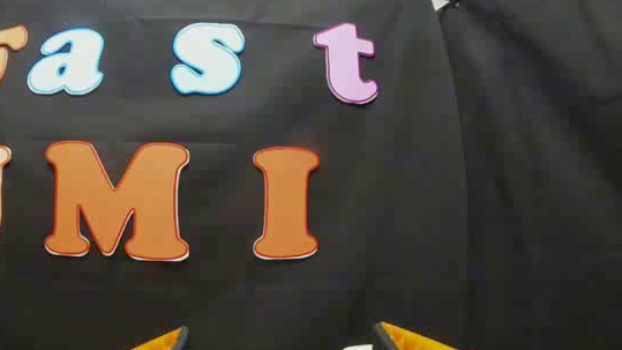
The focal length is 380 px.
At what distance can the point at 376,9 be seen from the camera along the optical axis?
1083mm

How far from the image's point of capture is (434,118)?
1.047 meters

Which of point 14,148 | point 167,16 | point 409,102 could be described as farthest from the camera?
point 409,102

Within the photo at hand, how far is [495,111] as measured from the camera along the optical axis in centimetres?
98.8

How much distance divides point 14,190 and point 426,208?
1.080 m

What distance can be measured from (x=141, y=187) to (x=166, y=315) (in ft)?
1.142

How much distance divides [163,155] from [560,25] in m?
1.105

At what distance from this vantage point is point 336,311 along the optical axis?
34.51 inches

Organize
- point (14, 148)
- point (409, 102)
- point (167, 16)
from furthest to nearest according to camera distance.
1. point (409, 102)
2. point (167, 16)
3. point (14, 148)

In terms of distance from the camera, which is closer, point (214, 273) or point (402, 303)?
point (214, 273)

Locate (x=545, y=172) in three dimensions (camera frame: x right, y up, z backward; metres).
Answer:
(0.605, 0.005, -0.813)

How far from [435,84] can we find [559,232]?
2.026 ft

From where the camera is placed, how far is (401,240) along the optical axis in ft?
3.108

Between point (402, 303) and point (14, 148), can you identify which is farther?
point (402, 303)

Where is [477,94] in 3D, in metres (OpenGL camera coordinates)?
(0.531, 0.285, -1.062)

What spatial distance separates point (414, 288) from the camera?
94.1cm

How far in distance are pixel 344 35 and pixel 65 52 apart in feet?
2.613

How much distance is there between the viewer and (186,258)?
793mm

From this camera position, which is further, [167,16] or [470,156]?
[470,156]

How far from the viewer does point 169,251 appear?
2.566 ft

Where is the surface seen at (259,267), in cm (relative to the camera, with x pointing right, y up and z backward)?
(-11.9, -24.7, -83.9)

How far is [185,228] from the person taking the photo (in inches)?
31.60

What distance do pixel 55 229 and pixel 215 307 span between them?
1.428 ft
